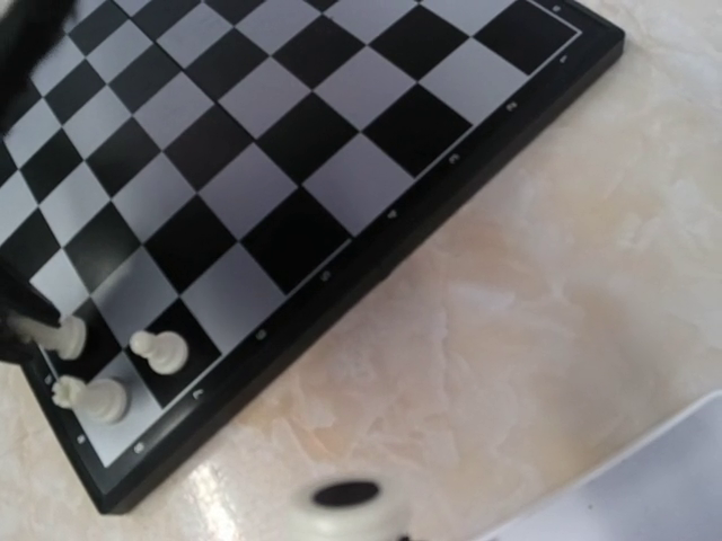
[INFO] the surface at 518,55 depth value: 22 cm.
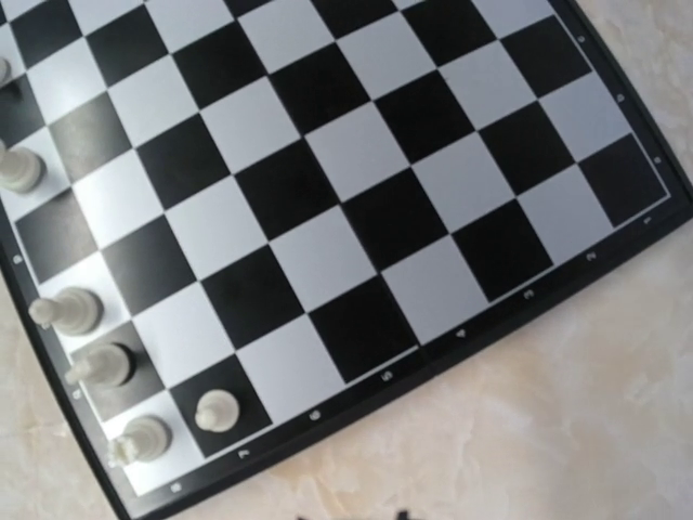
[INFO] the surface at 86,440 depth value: 21 cm.
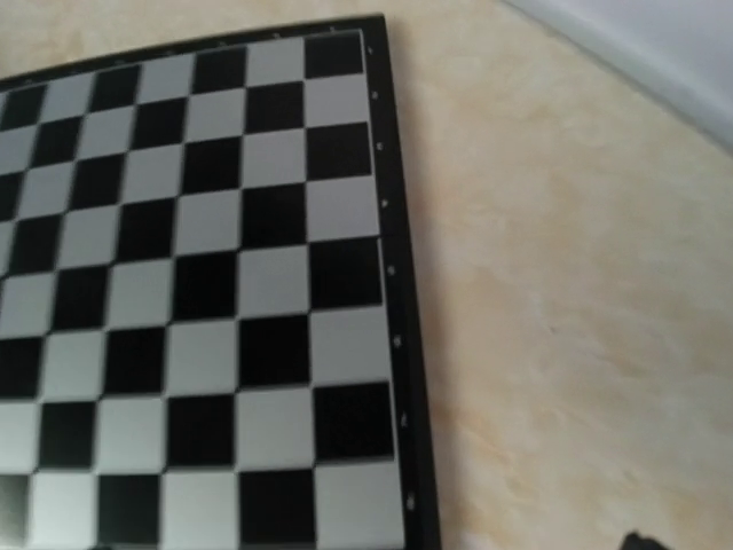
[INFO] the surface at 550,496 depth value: 22 cm.
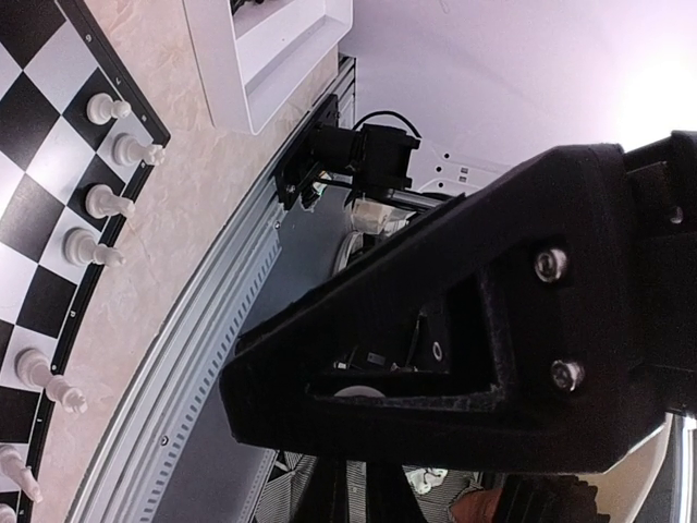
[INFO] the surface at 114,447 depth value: 24 cm.
